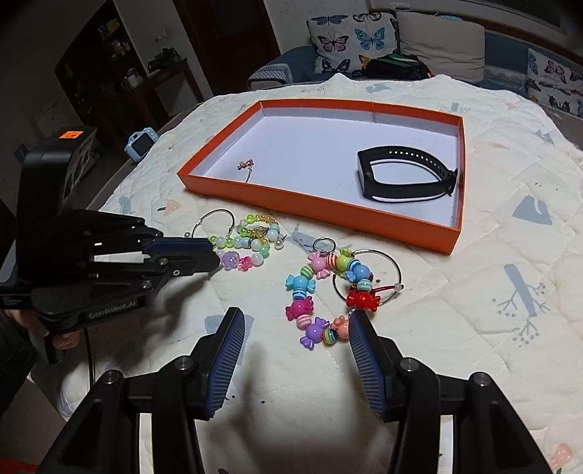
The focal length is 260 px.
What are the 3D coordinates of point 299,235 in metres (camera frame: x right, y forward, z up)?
(0.007, 0.217, 0.001)

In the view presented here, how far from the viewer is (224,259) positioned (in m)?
0.213

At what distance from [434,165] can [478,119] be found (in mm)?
163

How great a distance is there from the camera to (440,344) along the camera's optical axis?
0.128 m

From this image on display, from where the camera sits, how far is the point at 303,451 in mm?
109

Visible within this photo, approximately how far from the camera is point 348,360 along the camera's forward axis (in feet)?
0.459

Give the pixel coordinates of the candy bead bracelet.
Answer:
(323, 291)

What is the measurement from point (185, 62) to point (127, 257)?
2680mm

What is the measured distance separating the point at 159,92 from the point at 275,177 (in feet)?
10.303

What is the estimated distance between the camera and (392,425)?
10.7cm

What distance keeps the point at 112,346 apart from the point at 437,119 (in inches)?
16.98

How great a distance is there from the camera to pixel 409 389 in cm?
6.3

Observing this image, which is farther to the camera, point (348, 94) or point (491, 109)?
point (348, 94)

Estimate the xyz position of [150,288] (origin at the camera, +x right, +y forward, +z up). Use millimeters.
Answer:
(-89, 143, -32)

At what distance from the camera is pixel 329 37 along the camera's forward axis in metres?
1.352

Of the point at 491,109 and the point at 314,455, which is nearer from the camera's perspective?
the point at 314,455

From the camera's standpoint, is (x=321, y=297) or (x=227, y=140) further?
(x=227, y=140)

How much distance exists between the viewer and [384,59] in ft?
3.979
